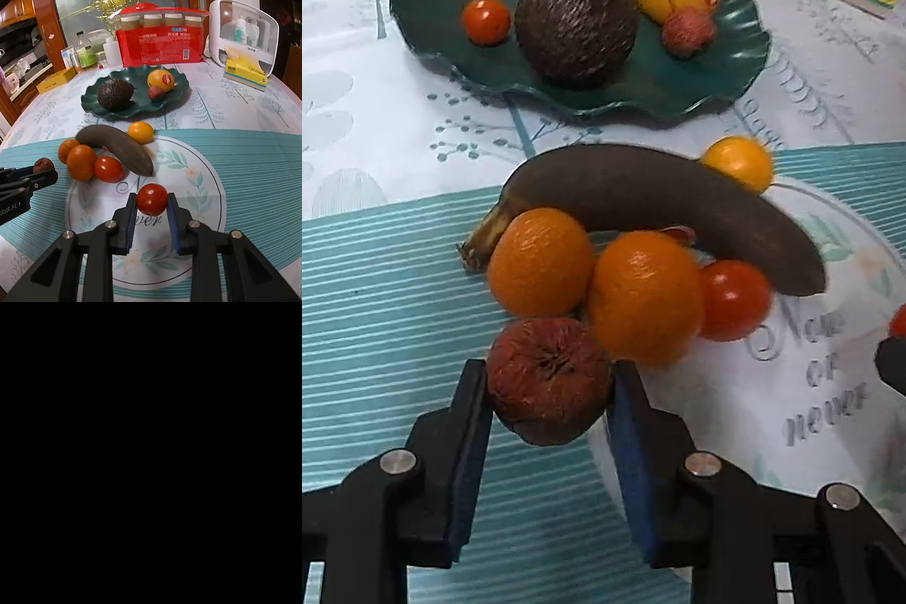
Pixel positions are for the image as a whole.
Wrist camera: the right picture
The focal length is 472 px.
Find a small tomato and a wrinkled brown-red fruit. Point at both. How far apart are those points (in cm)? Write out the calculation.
Small tomato: at (486, 19), depth: about 23.5 cm
Wrinkled brown-red fruit: at (549, 379), depth: about 10.4 cm
Difference across the image: about 16.2 cm
Depth difference = 23.5 - 10.4 = 13.1 cm
Straight-line distance = sqrt(difference across the image^2 + depth difference^2) = sqrt(16.2^2 + 13.1^2) = 20.8 cm
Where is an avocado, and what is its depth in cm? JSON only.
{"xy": [576, 29], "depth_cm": 19.8}
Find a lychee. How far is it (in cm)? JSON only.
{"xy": [689, 29], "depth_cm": 24.1}
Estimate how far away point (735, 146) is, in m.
0.196
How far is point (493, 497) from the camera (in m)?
0.145
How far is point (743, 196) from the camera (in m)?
0.177
